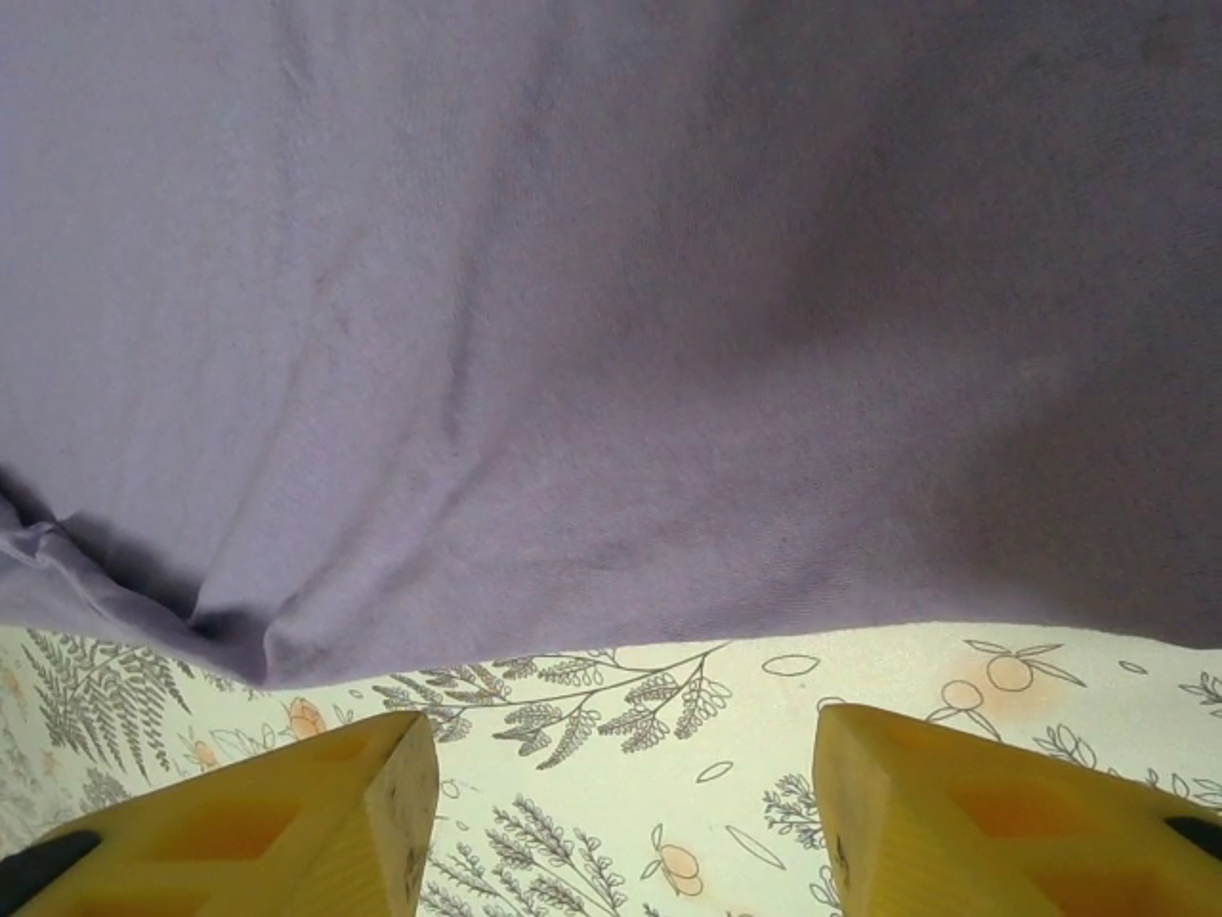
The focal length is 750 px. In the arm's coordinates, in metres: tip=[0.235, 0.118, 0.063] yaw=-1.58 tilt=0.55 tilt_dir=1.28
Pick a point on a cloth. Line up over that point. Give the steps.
Cloth: at (447, 333)
Where the gripper would land: (769, 578)
Gap right in the image ~ -0.070 m
Gap up in the image ~ 0.042 m
Image right, in the arm's axes = (cos(yaw), sin(yaw)) = (cos(-1.58), sin(-1.58)) = (-0.009, -1.000)
Image up, in the arm's axes = (-sin(yaw), cos(yaw)) = (1.000, -0.009)
Move = gap right * image right + gap up * image up = -0.070 * (-0.009, -1.000) + 0.042 * (1.000, -0.009) = (0.043, 0.070) m
Goal = tip + move = (0.235, 0.118) + (0.043, 0.070) = (0.278, 0.188) m
Distance to move = sqrt(0.043**2 + 0.070**2) = 0.082 m
Lined up before moving (within 0.02 m)? 0.082 >= 0.02, so no
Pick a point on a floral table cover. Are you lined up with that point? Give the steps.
Floral table cover: at (625, 782)
Where the gripper would land: (769, 578)
Gap right in the image ~ -0.031 m
Gap up in the image ~ -0.059 m
Image right, in the arm's axes = (cos(yaw), sin(yaw)) = (cos(-1.58), sin(-1.58)) = (-0.009, -1.000)
Image up, in the arm's axes = (-sin(yaw), cos(yaw)) = (1.000, -0.009)
Move = gap right * image right + gap up * image up = -0.031 * (-0.009, -1.000) + (-0.059) * (1.000, -0.009) = (-0.059, 0.032) m
Goal = tip + move = (0.235, 0.118) + (-0.059, 0.032) = (0.176, 0.150) m
Distance to move = sqrt((-0.059)**2 + 0.032**2) = 0.067 m
Lined up (within 0.02 m)? 0.067 >= 0.02, so no
